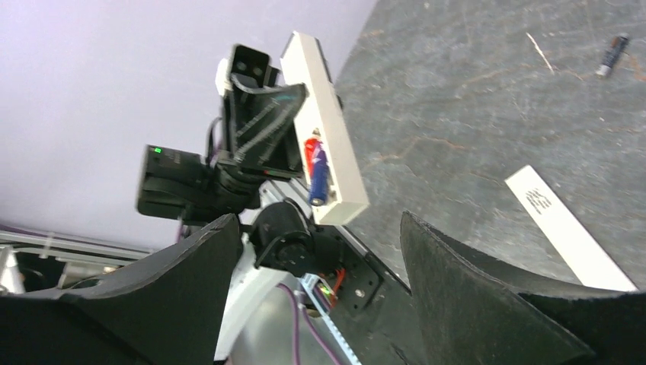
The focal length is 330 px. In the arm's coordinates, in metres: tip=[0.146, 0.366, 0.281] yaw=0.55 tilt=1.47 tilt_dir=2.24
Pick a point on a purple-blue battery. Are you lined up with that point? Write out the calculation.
Purple-blue battery: pixel (319, 157)
Going straight down, the gripper lands at: (539, 296)
Error right in the picture ≈ -0.019 m
Error up in the picture ≈ 0.051 m
Picture right, in the arm's axes = (cos(yaw), sin(yaw)) = (cos(0.55), sin(0.55)) = (0.853, 0.523)
Picture up, in the arm's axes = (-sin(yaw), cos(yaw)) = (-0.523, 0.853)
Move = error right × picture right + error up × picture up = -0.019 × (0.853, 0.523) + 0.051 × (-0.523, 0.853) = (-0.043, 0.034) m
Goal = tip + move = (0.146, 0.366) + (-0.043, 0.034) = (0.103, 0.400) m
Length of the move = √((-0.043)² + 0.034²) = 0.055 m
Lined up (within 0.02 m)? 0.055 ≥ 0.02, so no
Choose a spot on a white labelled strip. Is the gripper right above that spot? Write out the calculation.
White labelled strip: pixel (599, 274)
Going straight down, the gripper lands at: (539, 296)
Error right in the picture ≈ 0.048 m
Error up in the picture ≈ 0.010 m
Picture right, in the arm's axes = (cos(yaw), sin(yaw)) = (cos(0.55), sin(0.55)) = (0.853, 0.523)
Picture up, in the arm's axes = (-sin(yaw), cos(yaw)) = (-0.523, 0.853)
Move = error right × picture right + error up × picture up = 0.048 × (0.853, 0.523) + 0.010 × (-0.523, 0.853) = (0.036, 0.034) m
Goal = tip + move = (0.146, 0.366) + (0.036, 0.034) = (0.182, 0.400) m
Length of the move = √(0.036² + 0.034²) = 0.050 m
Lined up (within 0.02 m)? 0.050 ≥ 0.02, so no
